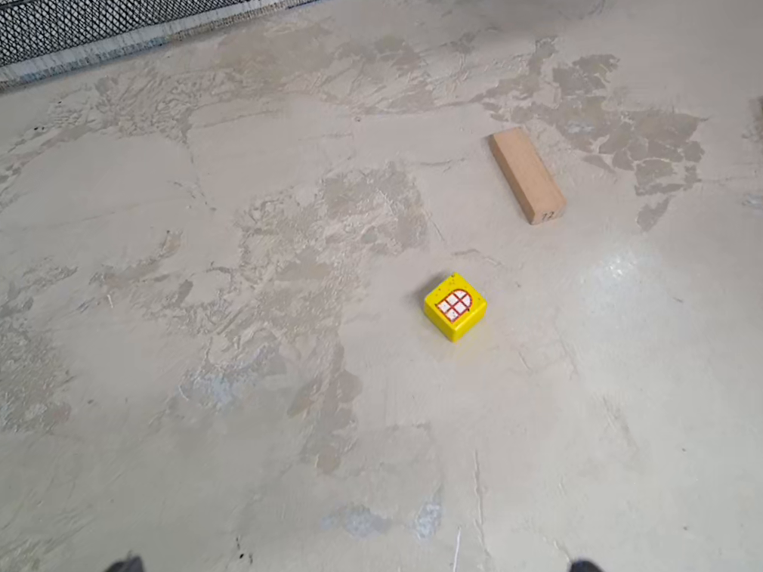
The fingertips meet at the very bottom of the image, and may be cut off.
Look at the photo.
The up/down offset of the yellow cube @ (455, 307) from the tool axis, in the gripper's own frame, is 8.7 cm down.
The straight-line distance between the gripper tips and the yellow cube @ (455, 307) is 23.6 cm.
